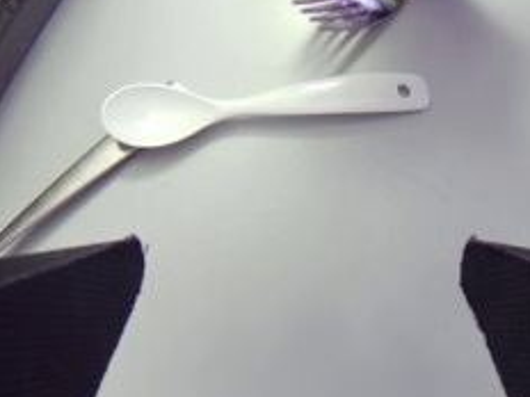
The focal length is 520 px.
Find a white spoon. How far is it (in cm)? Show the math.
Location: (154, 115)
Opposite edges: (104, 118), (427, 100)
Span in the image = sqrt((427 - 104)**2 + (118 - 100)**2) = 324 px
Actual span ~ 13.0 cm
Distance = focal length * actual span / span in the image = 520 * 13.0 / 324 = 20.9 cm
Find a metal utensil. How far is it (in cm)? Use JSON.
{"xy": [362, 1], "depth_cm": 22.1}
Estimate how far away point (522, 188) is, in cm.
19.4
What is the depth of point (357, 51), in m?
0.221
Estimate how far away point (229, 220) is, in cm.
19.3
